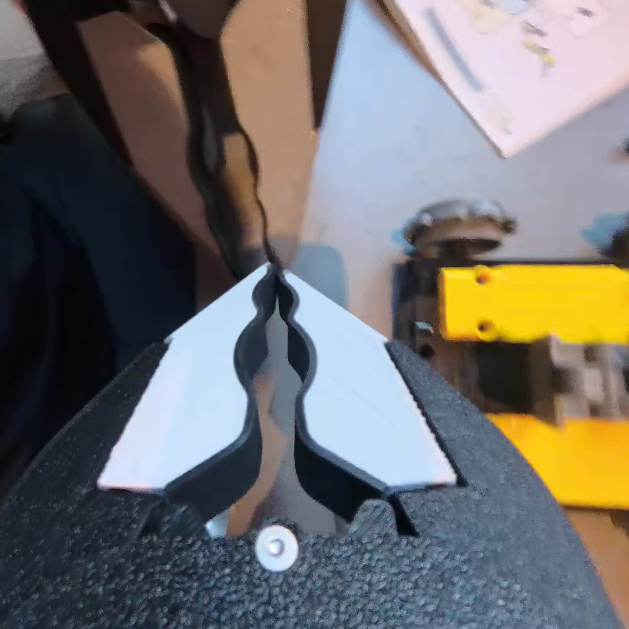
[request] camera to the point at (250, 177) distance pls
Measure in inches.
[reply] ~6.8 inches
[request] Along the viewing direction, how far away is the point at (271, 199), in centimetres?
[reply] ~13.3 centimetres
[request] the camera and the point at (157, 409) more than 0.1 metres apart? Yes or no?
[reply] no
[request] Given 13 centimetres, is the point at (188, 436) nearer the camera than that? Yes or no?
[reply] yes
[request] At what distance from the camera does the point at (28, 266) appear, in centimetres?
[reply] ~20.4 centimetres
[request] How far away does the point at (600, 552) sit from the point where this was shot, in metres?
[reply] ~0.154 metres
